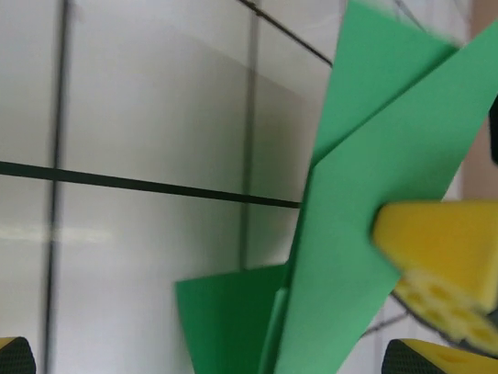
Robot self-check: advance 1 centimeter in gripper direction; still short of the paper at (342, 277)? Return JSON.
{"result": true}
The paper at (342, 277), left of the hand or right of it? Return JSON.
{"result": "right"}
